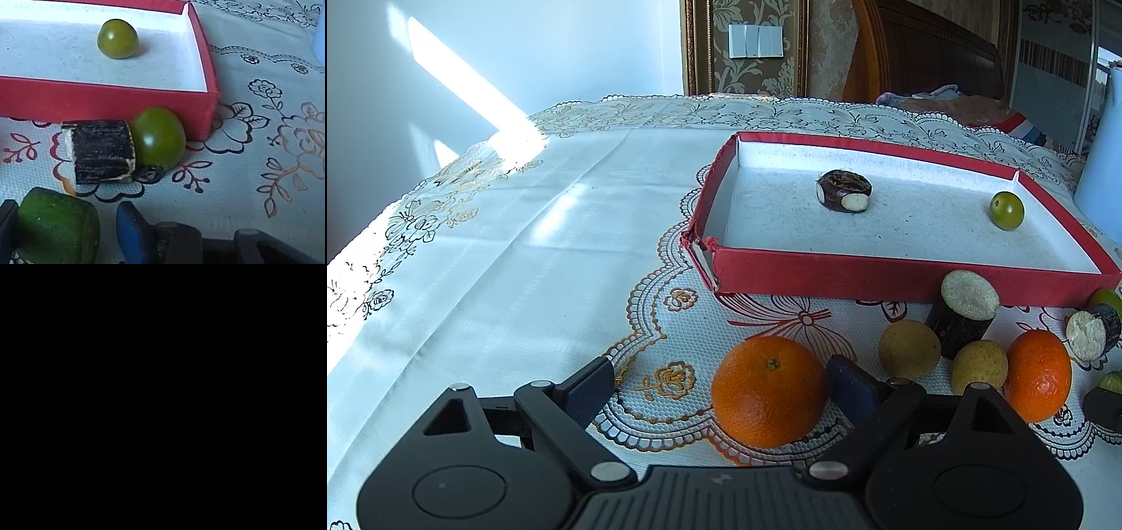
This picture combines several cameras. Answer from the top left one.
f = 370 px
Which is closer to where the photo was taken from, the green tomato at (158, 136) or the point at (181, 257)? The point at (181, 257), I think.
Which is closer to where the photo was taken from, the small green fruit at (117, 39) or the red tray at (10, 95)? The red tray, I think.
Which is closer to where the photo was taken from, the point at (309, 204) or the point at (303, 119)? The point at (309, 204), I think.
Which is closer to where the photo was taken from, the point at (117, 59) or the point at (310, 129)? The point at (310, 129), I think.
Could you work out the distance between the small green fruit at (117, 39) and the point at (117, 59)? approx 2cm
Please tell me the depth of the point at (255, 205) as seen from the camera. Close to 20cm.
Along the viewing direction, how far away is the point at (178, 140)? Around 19cm.
